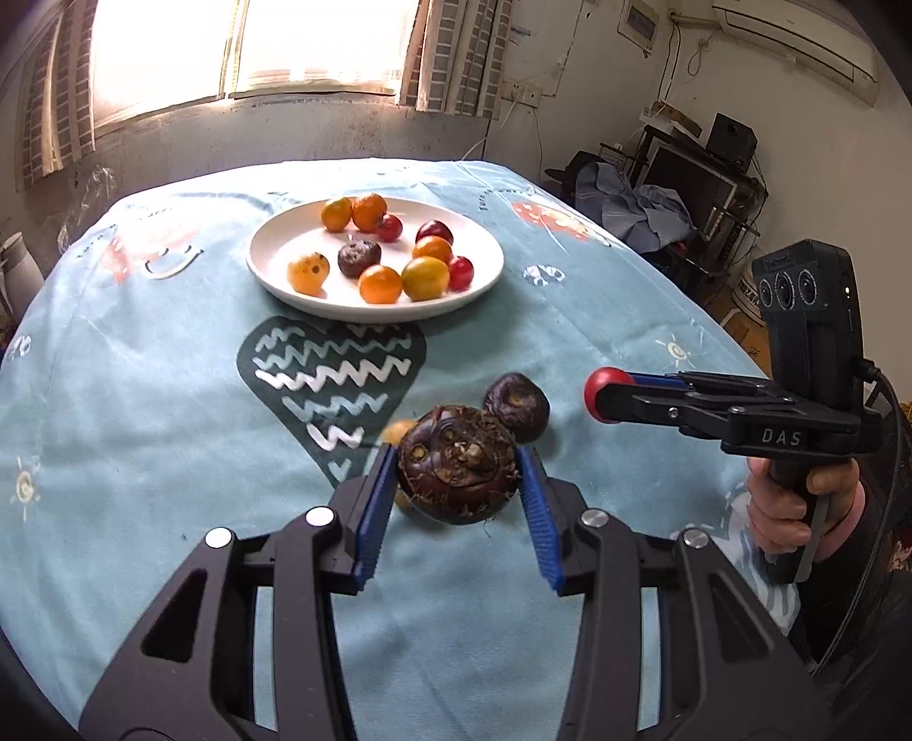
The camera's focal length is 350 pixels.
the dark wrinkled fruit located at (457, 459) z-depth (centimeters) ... 10.6
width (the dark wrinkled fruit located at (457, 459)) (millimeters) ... 38
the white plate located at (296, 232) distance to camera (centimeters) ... 34.2
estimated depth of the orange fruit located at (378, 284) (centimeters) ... 26.2
